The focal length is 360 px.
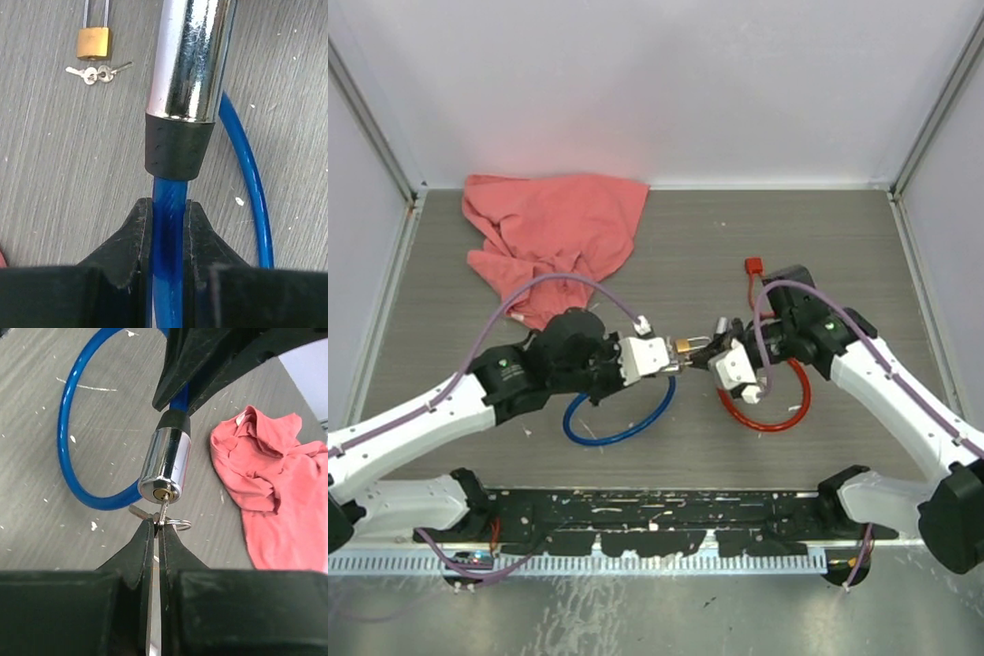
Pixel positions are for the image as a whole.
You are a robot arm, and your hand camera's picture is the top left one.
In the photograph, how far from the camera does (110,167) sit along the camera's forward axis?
324 millimetres

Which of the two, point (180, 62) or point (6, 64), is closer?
point (180, 62)

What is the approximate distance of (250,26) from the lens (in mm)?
291

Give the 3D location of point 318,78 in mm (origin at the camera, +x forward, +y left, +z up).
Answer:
(278, -122, 68)

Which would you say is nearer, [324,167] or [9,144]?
[324,167]

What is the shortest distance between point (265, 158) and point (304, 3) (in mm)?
126

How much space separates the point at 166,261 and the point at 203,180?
18.2 cm

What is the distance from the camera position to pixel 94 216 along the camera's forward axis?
1.080 feet

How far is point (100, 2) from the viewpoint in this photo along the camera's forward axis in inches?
12.76

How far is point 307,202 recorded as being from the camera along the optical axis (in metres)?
0.282

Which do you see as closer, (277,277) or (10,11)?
(277,277)

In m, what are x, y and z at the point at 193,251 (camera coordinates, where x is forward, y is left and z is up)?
(0.090, -0.007, -0.022)

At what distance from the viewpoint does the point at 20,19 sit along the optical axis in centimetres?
34.5

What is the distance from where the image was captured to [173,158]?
11.6 centimetres

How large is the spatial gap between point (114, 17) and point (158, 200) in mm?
247

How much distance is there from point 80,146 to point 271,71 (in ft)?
0.594

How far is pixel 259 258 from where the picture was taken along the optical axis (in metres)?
0.288

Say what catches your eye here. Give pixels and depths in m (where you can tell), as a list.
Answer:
- chrome lock cylinder (189, 48): 0.105 m
- blue cable (169, 252)
